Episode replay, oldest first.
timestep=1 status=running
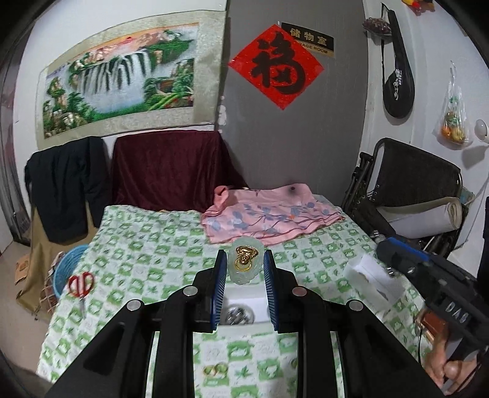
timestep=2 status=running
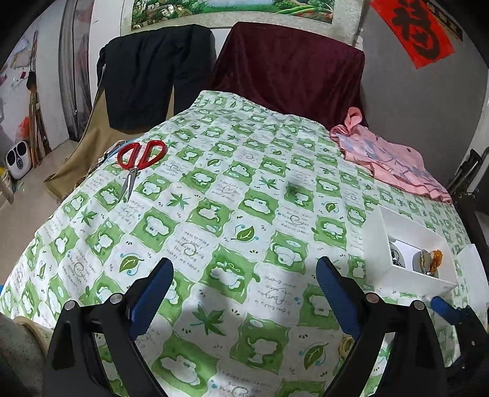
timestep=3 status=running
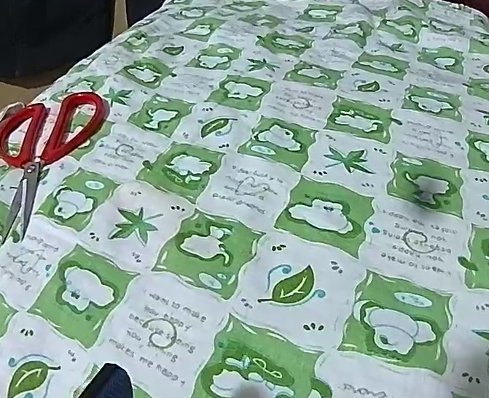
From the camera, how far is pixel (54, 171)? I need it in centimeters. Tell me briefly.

Pixel (54, 171) sits about 27.3cm away.

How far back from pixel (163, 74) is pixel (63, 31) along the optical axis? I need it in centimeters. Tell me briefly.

37.6cm, approximately.

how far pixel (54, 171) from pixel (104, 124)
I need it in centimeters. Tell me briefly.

I'd say 5.5cm.

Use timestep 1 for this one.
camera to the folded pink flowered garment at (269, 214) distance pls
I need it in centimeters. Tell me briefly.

About 68.8cm.

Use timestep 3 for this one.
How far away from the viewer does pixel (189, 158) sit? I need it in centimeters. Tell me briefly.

Maybe 27.0cm.

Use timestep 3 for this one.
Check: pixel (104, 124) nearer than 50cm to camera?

Yes

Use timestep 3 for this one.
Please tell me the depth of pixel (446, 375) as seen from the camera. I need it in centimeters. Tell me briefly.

Estimated at 15.1cm.

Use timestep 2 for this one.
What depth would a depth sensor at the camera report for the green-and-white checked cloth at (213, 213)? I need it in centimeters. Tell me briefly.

Estimated at 21.0cm.

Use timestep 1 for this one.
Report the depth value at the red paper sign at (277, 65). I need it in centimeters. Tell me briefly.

About 66.2cm from the camera.

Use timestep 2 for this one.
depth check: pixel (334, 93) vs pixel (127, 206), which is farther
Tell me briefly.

Pixel (334, 93), by depth.

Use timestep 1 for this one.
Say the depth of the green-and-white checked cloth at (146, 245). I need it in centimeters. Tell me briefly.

Approximately 50.4cm.

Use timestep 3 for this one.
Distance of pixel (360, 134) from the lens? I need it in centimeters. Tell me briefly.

I'd estimate 27.8cm.

